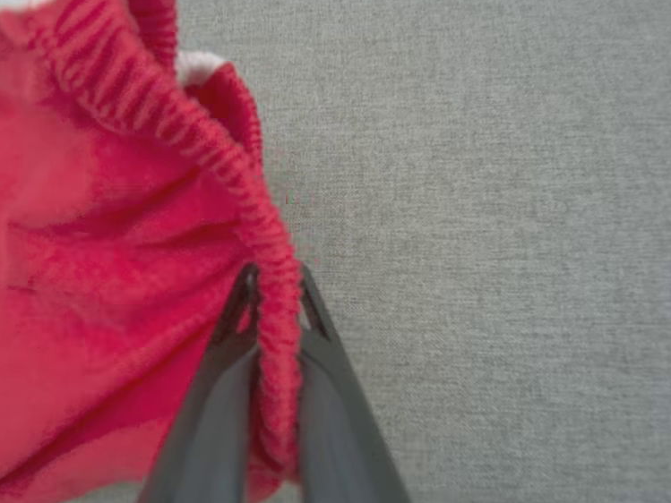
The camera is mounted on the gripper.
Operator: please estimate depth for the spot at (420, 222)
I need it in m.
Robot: 0.160 m
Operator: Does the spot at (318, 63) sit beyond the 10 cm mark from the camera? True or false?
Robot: true
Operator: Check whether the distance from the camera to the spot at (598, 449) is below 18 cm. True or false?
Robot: true
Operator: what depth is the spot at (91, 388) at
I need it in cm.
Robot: 13.4 cm
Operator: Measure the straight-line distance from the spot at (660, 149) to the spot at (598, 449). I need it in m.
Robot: 0.104 m
